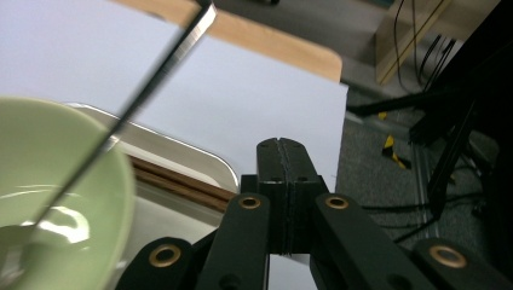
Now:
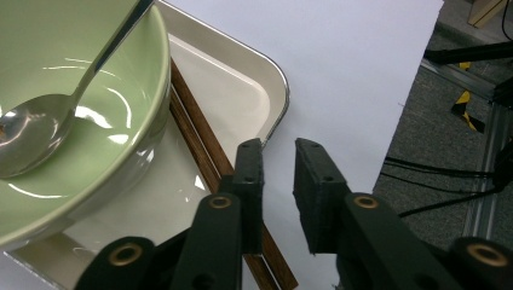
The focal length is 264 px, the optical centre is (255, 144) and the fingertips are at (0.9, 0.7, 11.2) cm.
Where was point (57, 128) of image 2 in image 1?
[16, 260]
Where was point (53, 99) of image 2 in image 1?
[9, 232]
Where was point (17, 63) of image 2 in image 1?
out of view
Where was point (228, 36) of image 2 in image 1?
[179, 142]
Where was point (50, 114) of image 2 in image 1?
[3, 249]
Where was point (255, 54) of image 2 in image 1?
[205, 155]
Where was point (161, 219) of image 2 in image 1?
out of view
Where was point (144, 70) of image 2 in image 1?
[104, 185]
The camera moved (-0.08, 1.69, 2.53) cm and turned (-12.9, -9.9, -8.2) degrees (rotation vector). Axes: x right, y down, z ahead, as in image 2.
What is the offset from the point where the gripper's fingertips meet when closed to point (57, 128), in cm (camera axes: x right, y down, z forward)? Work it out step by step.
Same point in image 1: (16, 260)
Lens distortion: small
With the camera's turn undone = (16, 260) rotated by (12.9, 9.9, 8.2) degrees = (90, 159)
Parallax in x = 90 - 57 = 33 px
Pixels from centre = 90 - 255 = -165 px
Depth = (focal length · move right - pixels from centre · move ahead) / parallax = (264 · (-0.08) - (-165) · 2.53) / 33 = (-21.12 - (-417.45)) / 33 = 396.33 / 33 = 12.0 cm
Right of the camera = (x - centre x) · depth / focal length = (57 - 255) · 12.0 / 264 = -9.0 cm
Down from the camera = (y - centre y) · depth / focal length = (128 - 144) · 12.0 / 264 = -0.7 cm
From the fingertips = (right, down, depth) - fingertips = (-9.0, -0.7, 12.0) - (0.9, 0.7, 11.2) = (-9.9, -1.4, 0.8) cm
Would the fingertips close on that exact spot? no
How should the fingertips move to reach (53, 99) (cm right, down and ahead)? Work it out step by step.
Same point in image 1: (9, 232)
Lens distortion: small
With the camera's turn undone = (9, 232) rotated by (12.9, 9.9, 8.2) degrees = (84, 136)
Parallax in y = 136 - 99 = 37 px
Pixels from centre = 136 - 144 = -8 px
Depth = (focal length · move down - pixels from centre · move ahead) / parallax = (264 · 1.69 - (-8) · 2.53) / 37 = (446.16 - (-20.24)) / 37 = 466.4 / 37 = 12.6 cm
Right of the camera ≈ -9.8 cm
Down from the camera ≈ -2.2 cm
From the fingertips = (right, down, depth) - fingertips = (-9.8, -2.2, 12.6) - (0.9, 0.7, 11.2) = (-10.7, -2.9, 1.4) cm
Would the fingertips close on that exact spot? no
